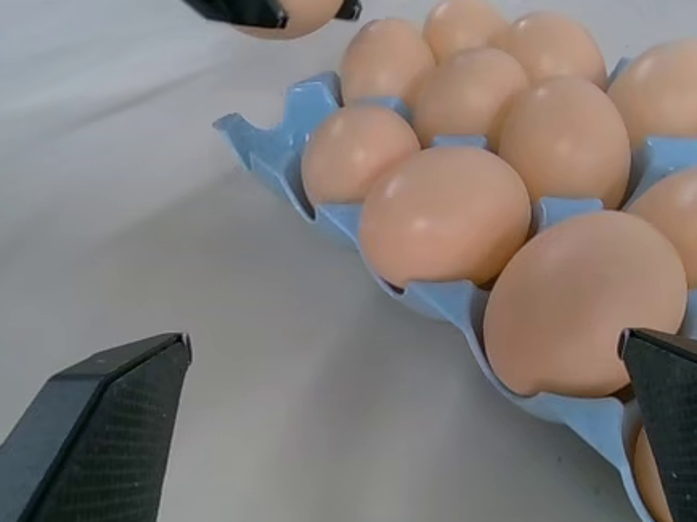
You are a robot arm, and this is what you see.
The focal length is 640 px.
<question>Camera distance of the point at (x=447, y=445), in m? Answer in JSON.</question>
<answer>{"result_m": 0.169}</answer>
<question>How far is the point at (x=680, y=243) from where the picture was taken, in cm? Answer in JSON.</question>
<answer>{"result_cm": 14.4}</answer>
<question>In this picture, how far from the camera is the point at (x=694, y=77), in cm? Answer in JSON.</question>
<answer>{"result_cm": 18.7}</answer>
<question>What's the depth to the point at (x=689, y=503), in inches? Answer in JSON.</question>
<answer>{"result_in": 3.1}</answer>
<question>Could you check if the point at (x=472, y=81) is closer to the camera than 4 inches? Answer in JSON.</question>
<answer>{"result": false}</answer>
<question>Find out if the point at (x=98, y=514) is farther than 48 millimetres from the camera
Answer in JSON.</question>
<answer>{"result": true}</answer>
